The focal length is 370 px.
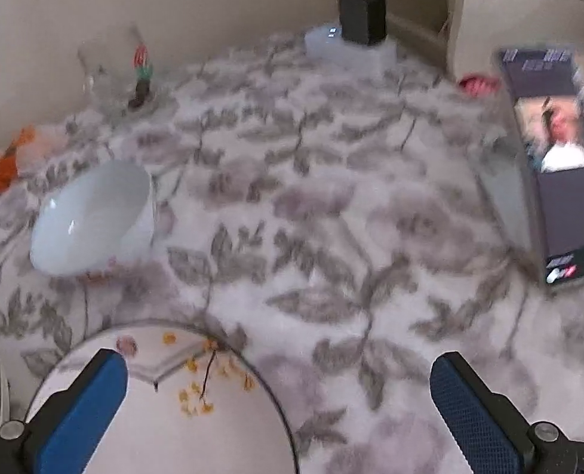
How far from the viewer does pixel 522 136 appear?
192 millimetres

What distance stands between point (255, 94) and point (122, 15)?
28.0 cm

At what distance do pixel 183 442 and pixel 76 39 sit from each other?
56.8 cm

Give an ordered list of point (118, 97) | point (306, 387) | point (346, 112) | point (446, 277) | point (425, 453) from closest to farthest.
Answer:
point (425, 453) → point (306, 387) → point (446, 277) → point (346, 112) → point (118, 97)

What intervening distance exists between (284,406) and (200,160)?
23.8 centimetres

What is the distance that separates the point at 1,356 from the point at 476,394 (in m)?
0.345

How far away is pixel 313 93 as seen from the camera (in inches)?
14.98

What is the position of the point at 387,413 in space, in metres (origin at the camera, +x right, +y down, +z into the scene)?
(0.053, 0.095, 0.179)

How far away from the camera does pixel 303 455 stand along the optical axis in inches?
6.79

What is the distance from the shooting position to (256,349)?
8.45 inches

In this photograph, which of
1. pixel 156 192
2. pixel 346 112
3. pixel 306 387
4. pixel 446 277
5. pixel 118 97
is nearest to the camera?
pixel 306 387

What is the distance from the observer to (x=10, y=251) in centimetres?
31.7

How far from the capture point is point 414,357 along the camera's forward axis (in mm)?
196

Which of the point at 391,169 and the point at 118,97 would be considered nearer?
the point at 391,169

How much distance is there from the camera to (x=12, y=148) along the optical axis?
1.264ft

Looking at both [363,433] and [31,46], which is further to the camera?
[31,46]

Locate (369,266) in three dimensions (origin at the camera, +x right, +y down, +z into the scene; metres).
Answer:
(0.051, 0.019, 0.238)

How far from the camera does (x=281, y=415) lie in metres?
0.162

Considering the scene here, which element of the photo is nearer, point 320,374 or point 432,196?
point 320,374

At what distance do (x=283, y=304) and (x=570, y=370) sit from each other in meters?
0.192

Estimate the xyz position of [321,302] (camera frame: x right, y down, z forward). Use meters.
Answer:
(0.019, 0.041, 0.228)

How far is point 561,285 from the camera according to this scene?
19.1 centimetres

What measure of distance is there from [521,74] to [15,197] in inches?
21.56
